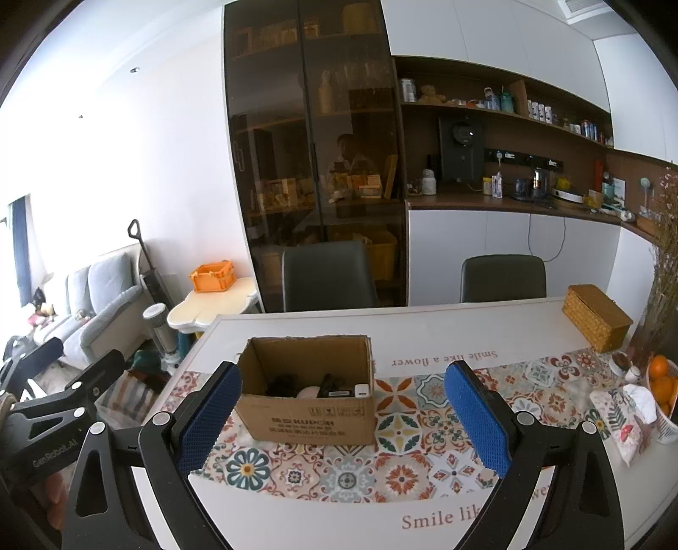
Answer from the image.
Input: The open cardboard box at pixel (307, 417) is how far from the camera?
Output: Around 37.3 cm
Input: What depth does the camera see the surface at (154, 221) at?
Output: Around 165.7 cm
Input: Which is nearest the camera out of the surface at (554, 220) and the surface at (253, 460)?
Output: The surface at (253, 460)
